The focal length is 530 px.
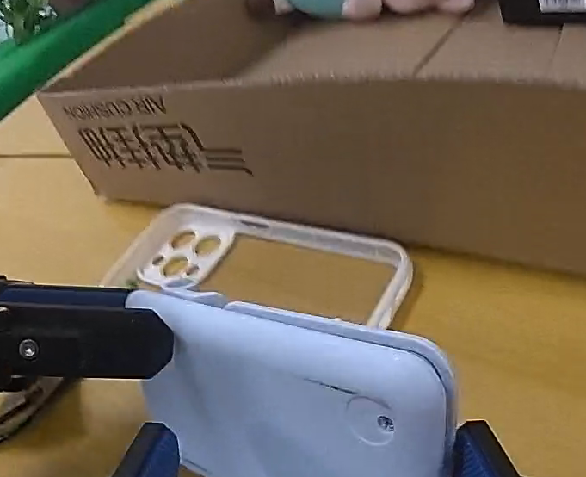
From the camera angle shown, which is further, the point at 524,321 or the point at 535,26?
the point at 535,26

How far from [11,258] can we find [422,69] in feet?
1.04

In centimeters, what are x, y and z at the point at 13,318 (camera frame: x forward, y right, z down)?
(11.5, -6.8, 1.8)

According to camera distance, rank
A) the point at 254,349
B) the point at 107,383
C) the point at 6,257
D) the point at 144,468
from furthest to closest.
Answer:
the point at 6,257 > the point at 107,383 > the point at 254,349 > the point at 144,468

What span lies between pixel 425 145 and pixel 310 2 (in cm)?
30.5

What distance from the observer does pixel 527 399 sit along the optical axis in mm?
156

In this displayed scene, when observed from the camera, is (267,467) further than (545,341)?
No

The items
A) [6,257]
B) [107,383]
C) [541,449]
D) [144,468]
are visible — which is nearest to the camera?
[144,468]

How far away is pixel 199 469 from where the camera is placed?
0.495 feet

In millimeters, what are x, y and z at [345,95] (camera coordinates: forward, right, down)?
(174, 17, -49)

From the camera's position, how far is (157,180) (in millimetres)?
288

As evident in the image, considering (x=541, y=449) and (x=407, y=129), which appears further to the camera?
(x=407, y=129)

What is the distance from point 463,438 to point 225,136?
0.550 ft

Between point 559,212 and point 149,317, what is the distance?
0.436 ft

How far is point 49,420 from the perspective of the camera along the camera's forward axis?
0.722 feet

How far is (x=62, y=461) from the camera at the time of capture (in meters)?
0.20

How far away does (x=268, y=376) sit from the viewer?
117mm

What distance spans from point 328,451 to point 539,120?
109 mm

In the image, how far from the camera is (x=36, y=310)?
4.70 inches

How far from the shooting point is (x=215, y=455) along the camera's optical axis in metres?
0.14

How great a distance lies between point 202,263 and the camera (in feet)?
0.85

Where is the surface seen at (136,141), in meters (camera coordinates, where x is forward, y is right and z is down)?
(0.269, -0.083, -0.052)

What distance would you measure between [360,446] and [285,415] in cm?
2.0
